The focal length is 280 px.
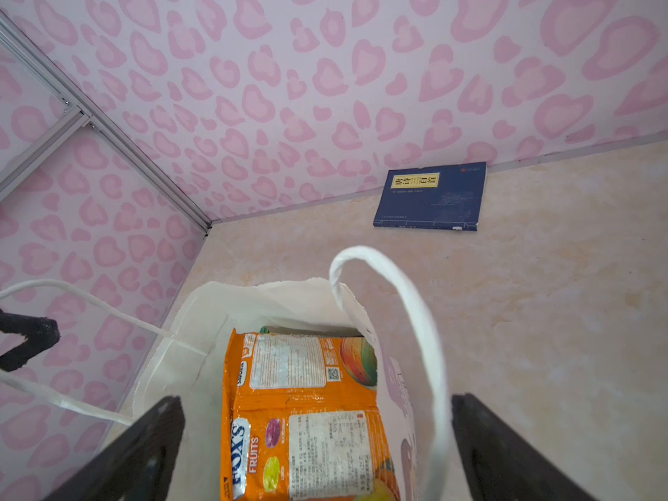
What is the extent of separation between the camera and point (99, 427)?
2.017 feet

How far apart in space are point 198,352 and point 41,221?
587mm

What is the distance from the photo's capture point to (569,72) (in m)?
0.43

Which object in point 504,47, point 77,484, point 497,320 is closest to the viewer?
point 77,484

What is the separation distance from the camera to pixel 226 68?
517 millimetres

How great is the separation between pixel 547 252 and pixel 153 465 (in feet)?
1.64

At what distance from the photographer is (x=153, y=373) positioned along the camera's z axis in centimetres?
23.1

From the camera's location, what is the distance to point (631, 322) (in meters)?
0.35

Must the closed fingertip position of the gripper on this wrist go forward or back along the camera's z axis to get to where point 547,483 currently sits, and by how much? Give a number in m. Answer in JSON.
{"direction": "back", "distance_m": 0.032}

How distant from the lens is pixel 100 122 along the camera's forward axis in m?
0.64

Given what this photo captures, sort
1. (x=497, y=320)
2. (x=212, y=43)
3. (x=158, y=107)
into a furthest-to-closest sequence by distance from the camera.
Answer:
(x=158, y=107) > (x=212, y=43) > (x=497, y=320)

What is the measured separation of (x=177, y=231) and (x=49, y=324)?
724 millimetres

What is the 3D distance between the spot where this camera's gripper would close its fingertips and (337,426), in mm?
136

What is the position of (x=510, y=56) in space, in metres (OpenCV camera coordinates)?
(0.257, -0.267, 0.433)

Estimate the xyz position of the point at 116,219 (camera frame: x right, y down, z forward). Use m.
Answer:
(-0.560, -0.074, 0.679)

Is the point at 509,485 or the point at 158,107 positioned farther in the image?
the point at 158,107

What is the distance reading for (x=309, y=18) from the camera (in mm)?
436

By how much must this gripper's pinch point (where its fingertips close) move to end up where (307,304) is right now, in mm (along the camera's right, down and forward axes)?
(-17, -6, 154)

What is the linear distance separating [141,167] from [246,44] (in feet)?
1.50

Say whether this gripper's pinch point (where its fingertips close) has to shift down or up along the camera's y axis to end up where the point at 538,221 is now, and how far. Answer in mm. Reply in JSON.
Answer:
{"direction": "up", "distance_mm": 93}

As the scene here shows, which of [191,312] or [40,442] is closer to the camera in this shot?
[191,312]

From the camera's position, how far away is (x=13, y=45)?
510mm

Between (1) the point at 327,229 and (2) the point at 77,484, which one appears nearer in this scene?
(2) the point at 77,484

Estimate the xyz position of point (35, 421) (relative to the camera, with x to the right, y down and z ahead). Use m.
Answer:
(-0.606, 0.324, 0.522)

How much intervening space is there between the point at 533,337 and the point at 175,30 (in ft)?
2.36

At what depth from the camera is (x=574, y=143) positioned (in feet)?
1.68

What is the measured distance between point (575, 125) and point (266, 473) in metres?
0.63
